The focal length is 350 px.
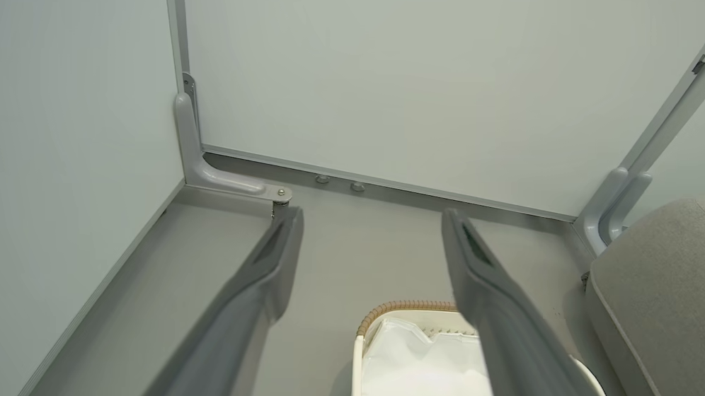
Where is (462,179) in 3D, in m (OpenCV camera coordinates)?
(0.260, -0.045, 0.803)

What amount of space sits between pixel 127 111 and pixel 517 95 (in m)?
0.676

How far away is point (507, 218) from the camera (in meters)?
0.920

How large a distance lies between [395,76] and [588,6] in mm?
355

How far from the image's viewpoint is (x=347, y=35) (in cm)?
62.9

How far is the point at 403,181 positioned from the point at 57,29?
0.650 m

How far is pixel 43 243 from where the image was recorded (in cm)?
36.1

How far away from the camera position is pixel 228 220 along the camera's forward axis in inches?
29.01

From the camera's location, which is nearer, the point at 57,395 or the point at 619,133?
the point at 57,395

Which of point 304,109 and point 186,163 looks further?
point 304,109

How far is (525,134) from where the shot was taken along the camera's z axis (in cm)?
72.7

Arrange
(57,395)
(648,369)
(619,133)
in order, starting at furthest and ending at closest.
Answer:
1. (619,133)
2. (648,369)
3. (57,395)

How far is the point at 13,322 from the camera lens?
33.7 cm

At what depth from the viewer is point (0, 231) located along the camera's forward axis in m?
0.307

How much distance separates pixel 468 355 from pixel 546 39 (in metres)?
0.569

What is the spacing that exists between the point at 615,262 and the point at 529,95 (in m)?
0.351

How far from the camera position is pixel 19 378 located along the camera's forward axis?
355mm

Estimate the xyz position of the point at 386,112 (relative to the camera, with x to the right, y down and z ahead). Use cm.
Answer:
(7.1, -17.8, 71.6)

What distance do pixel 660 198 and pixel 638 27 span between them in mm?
446

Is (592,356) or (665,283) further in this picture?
(592,356)

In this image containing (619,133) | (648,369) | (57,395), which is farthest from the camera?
(619,133)

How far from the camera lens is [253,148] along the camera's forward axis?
0.786 metres

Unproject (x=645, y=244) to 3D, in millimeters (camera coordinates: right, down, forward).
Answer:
(478, 76, 534)
